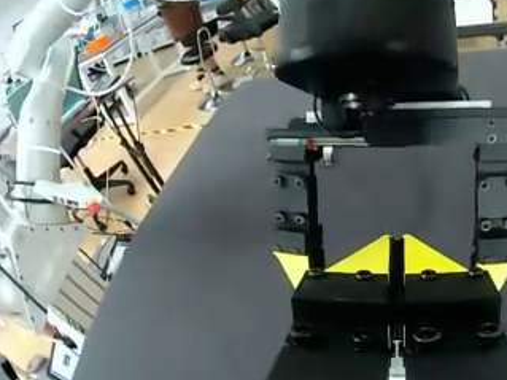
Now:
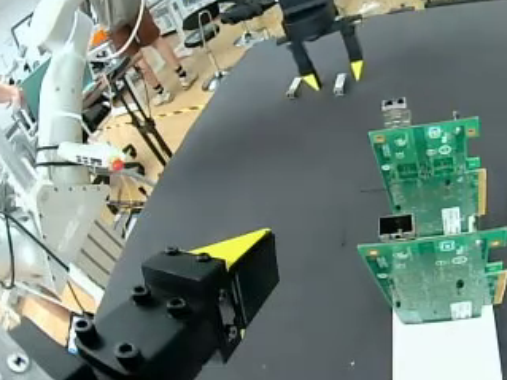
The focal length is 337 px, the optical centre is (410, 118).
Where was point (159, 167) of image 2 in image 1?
[149, 190]
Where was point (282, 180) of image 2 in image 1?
[257, 269]
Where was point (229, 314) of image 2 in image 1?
on the gripper
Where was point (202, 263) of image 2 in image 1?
on the gripper
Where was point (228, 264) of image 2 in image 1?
on the gripper
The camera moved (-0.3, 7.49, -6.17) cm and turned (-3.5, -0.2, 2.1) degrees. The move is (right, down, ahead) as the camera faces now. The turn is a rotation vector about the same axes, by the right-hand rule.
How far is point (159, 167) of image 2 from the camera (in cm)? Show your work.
Same point in image 1: (149, 190)
Lens distortion: too large to triangulate
Depth ≈ 167.3 cm
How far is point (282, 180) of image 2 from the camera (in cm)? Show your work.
Same point in image 1: (257, 269)
Lens distortion: too large to triangulate
Depth ≈ 38.2 cm
